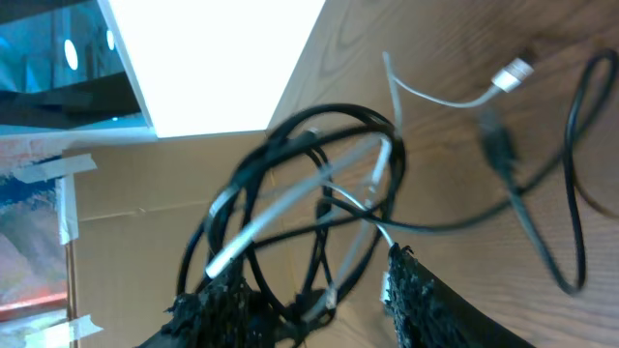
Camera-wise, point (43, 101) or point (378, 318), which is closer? point (378, 318)
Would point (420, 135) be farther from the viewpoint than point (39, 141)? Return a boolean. False
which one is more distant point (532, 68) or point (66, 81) point (66, 81)
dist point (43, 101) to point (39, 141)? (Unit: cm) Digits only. 16.3
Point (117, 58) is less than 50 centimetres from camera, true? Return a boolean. False
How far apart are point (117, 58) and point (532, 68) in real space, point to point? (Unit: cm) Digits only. 75.0
